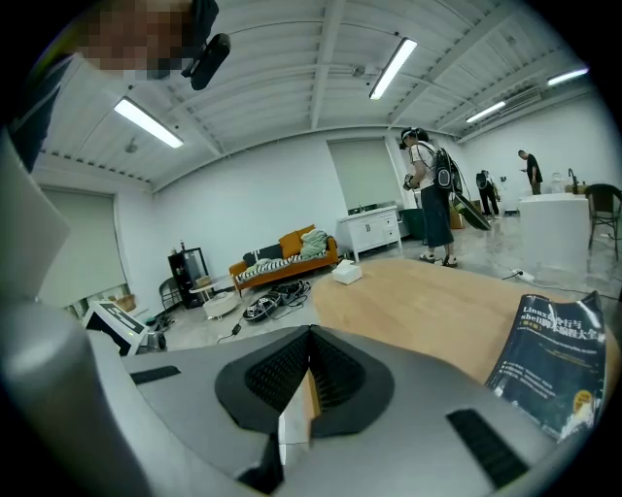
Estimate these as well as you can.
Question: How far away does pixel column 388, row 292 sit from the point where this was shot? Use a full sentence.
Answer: The camera sees pixel column 388, row 292 at a depth of 45 centimetres.

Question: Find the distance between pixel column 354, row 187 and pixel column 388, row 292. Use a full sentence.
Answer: The segment joining pixel column 354, row 187 and pixel column 388, row 292 has a length of 296 centimetres.

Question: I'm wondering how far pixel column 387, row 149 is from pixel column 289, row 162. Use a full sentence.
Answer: Pixel column 289, row 162 and pixel column 387, row 149 are 239 centimetres apart.

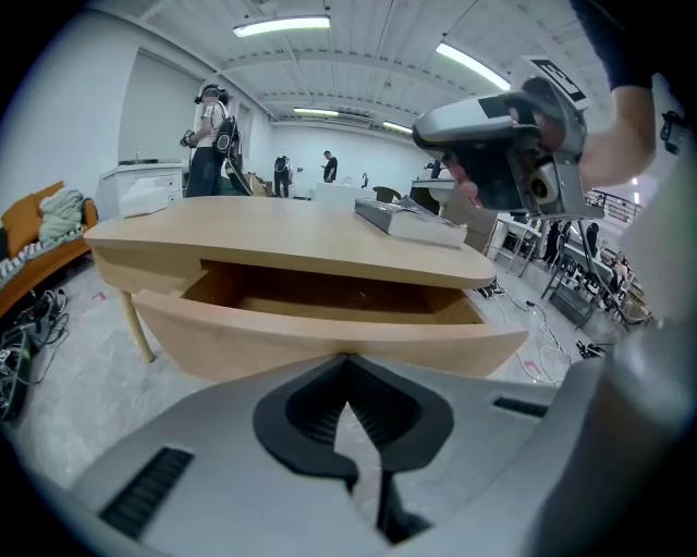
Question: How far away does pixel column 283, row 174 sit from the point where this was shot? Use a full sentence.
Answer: The camera sees pixel column 283, row 174 at a depth of 402 centimetres.

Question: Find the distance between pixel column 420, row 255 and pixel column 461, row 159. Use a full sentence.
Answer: The segment joining pixel column 420, row 255 and pixel column 461, row 159 has a length of 12 centimetres.

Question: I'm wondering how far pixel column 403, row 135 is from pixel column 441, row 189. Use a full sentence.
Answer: Pixel column 441, row 189 and pixel column 403, row 135 are 477 centimetres apart.

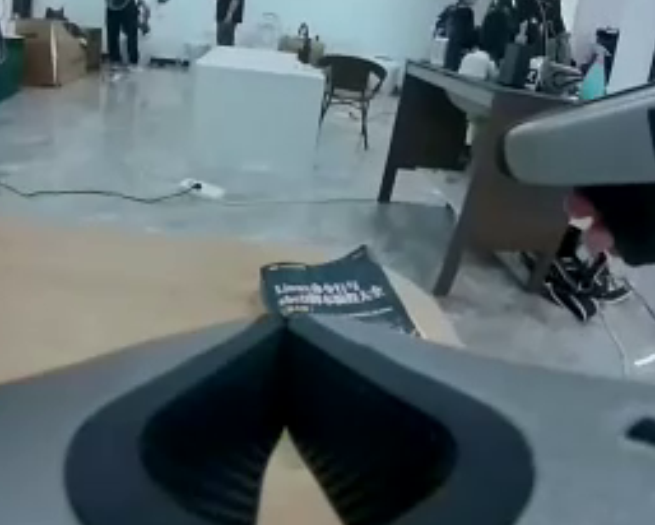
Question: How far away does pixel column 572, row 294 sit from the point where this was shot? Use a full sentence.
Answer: The camera sees pixel column 572, row 294 at a depth of 144 centimetres.

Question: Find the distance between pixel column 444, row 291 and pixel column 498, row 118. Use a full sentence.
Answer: The segment joining pixel column 444, row 291 and pixel column 498, row 118 has a length of 65 centimetres.

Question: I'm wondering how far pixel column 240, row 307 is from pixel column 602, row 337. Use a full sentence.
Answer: Pixel column 602, row 337 and pixel column 240, row 307 are 140 centimetres apart.

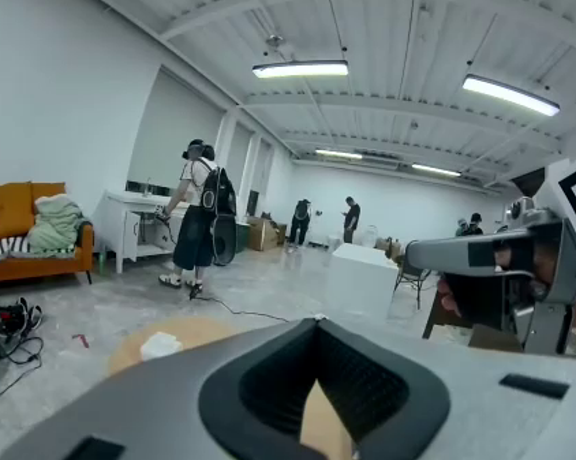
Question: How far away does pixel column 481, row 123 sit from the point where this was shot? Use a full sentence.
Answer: The camera sees pixel column 481, row 123 at a depth of 201 centimetres.

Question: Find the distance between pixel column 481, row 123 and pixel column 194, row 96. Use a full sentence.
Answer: The segment joining pixel column 481, row 123 and pixel column 194, row 96 has a length of 439 centimetres.

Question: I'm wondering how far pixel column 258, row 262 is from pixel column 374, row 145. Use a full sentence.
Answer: Pixel column 374, row 145 and pixel column 258, row 262 are 344 centimetres apart.

